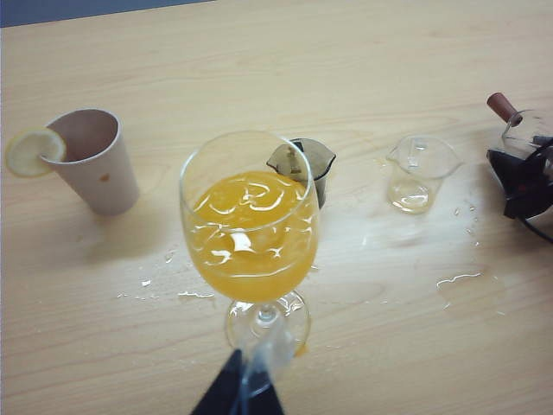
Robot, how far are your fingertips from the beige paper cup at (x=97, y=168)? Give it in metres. 0.317 m
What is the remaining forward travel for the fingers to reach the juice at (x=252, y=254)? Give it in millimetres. 101 mm
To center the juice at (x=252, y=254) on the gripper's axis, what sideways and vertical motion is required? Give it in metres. 0.008 m left, then 0.040 m down
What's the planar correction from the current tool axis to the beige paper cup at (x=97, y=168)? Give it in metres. 0.163 m left, then 0.062 m down
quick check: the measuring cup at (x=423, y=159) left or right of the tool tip right
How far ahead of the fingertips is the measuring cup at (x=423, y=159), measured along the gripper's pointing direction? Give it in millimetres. 369 mm
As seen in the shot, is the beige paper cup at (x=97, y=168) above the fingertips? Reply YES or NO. YES
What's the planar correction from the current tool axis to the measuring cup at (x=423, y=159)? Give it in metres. 0.170 m right, then 0.094 m down
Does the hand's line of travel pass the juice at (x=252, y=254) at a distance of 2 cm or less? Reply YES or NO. NO
